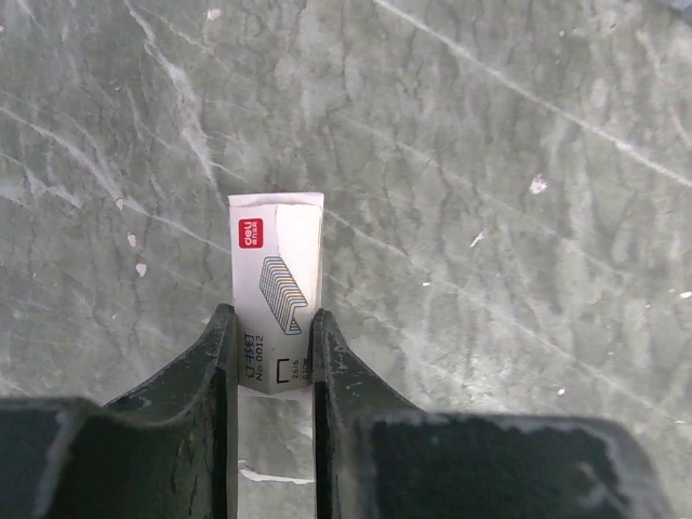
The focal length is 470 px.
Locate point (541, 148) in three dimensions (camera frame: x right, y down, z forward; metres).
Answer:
(0.070, -0.040, 0.176)

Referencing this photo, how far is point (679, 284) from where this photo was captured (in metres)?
0.183

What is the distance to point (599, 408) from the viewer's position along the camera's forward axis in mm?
180

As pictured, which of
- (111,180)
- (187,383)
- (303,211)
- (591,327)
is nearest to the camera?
(187,383)

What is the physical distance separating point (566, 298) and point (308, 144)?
0.109 meters

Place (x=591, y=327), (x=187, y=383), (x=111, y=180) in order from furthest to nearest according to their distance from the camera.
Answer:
1. (x=591, y=327)
2. (x=111, y=180)
3. (x=187, y=383)

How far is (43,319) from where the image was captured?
0.155m

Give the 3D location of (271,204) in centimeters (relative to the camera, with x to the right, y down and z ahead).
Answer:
(-2.1, -1.6, 13.2)

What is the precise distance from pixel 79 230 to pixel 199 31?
0.082m

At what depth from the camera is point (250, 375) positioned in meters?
0.089

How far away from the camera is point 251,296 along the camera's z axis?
0.134 metres

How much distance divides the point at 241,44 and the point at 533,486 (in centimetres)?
16.7

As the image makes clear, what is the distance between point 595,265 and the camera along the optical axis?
7.04 inches

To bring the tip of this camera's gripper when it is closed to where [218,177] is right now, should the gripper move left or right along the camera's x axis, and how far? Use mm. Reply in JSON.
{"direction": "left", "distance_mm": 25}

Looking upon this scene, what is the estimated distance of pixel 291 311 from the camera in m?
0.132

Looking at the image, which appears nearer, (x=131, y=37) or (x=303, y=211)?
(x=303, y=211)

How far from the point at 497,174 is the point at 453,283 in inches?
1.68

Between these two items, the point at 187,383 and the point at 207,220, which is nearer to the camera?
the point at 187,383

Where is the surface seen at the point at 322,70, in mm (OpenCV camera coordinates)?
(-9, -67, 166)

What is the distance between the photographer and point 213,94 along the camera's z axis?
0.161 metres

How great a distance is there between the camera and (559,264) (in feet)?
0.582

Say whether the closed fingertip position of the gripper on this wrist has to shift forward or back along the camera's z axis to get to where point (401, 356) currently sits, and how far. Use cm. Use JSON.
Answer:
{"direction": "forward", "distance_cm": 2.3}

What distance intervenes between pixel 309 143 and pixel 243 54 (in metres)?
0.039

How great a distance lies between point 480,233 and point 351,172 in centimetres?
5.1

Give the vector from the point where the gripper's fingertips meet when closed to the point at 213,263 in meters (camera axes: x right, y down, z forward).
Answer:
(-0.027, -0.017, 0.014)

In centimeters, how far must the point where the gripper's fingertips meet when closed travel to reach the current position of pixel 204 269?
3.6

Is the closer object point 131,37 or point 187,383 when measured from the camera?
point 187,383
